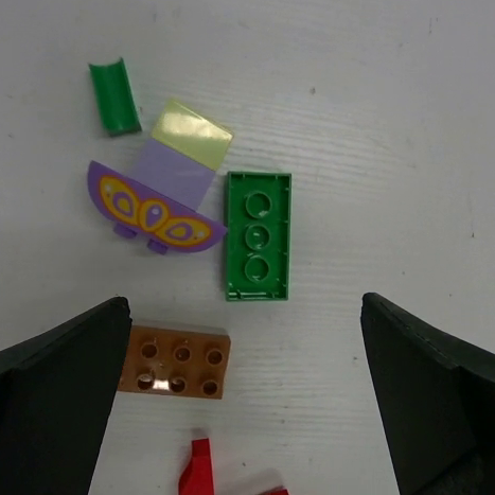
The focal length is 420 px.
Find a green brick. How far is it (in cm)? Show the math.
Location: (259, 196)
Edges: (255, 299), (259, 172)
Apparent span = √((259 - 255)² + (299 - 172)²) = 127 px
Real span ≈ 6.4 cm
Distance = focal length · real span / apparent span = 420 · 6.4 / 127 = 21.2 cm
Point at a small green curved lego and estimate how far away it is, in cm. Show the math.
Location: (120, 120)
Edges: (106, 65), (123, 134)
Apparent span = √((123 - 106)² + (134 - 65)²) = 71 px
Real span ≈ 3.2 cm
Distance = focal length · real span / apparent span = 420 · 3.2 / 71 = 18.9 cm
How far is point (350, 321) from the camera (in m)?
0.235
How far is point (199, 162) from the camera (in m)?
0.179
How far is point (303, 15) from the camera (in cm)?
21.2
